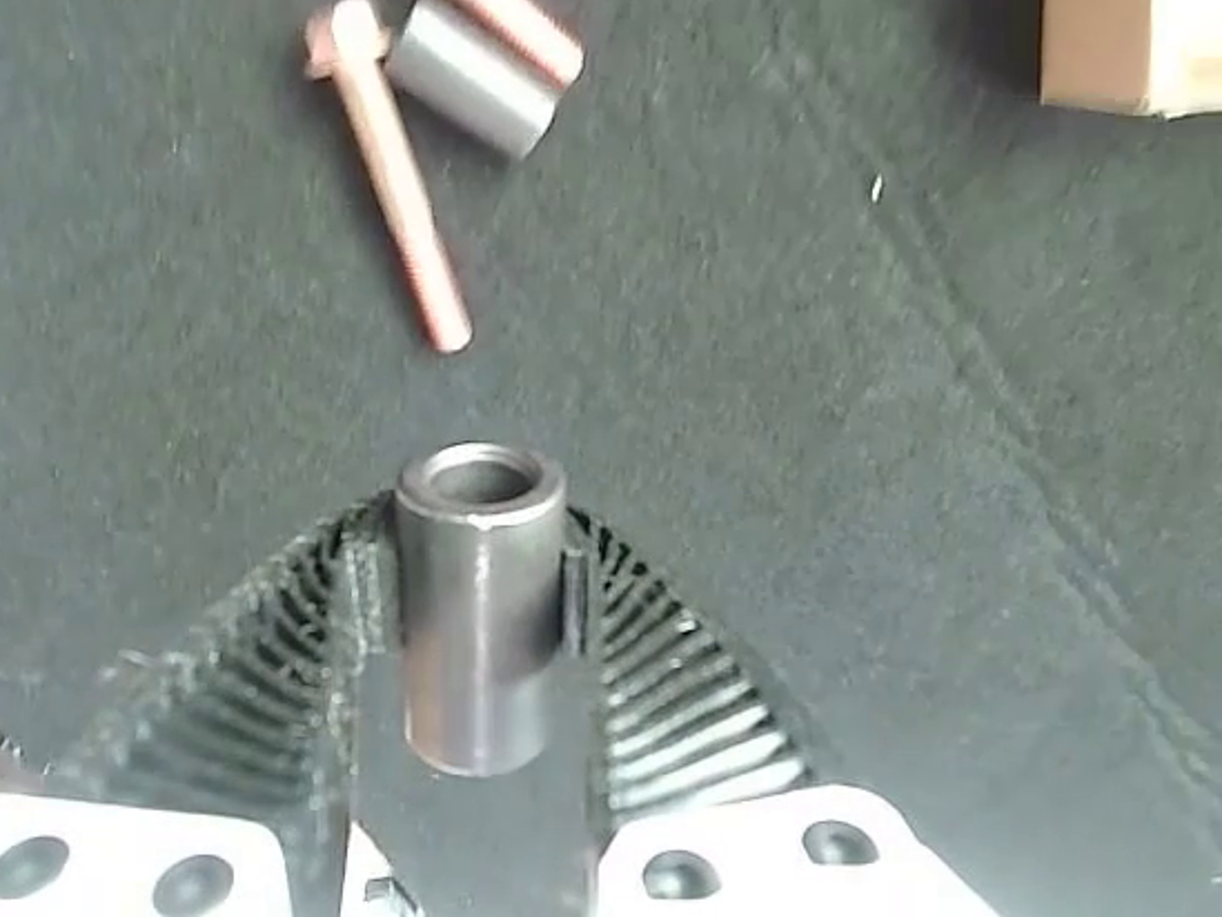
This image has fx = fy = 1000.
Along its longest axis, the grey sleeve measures 4 centimeters.
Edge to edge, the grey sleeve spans 2 centimeters.
